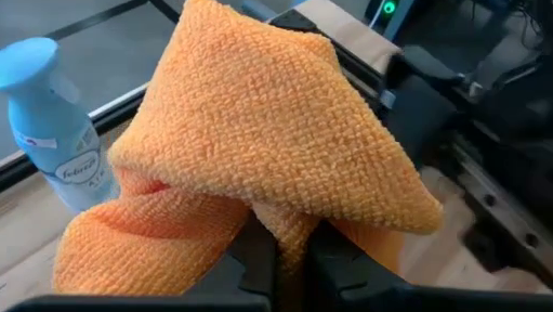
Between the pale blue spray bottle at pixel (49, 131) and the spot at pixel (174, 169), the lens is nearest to the spot at pixel (174, 169).
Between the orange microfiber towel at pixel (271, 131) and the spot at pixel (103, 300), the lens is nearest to the spot at pixel (103, 300).
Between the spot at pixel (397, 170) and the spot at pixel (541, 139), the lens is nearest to the spot at pixel (397, 170).
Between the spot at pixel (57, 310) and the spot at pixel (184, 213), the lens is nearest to the spot at pixel (57, 310).
